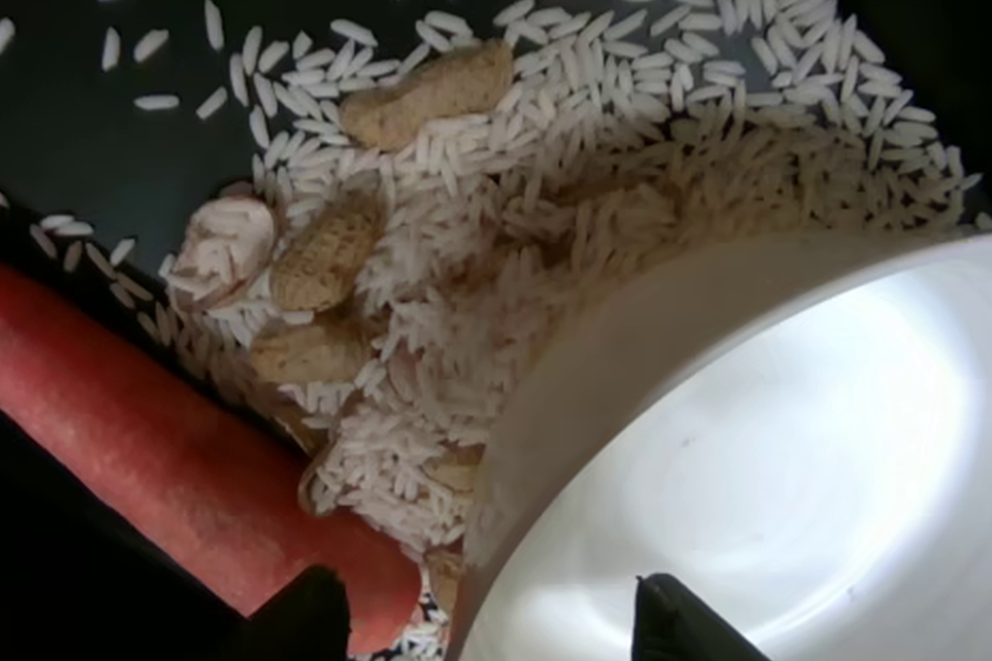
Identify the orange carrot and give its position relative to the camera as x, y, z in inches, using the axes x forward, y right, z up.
(4.6, -2.1, -0.8)
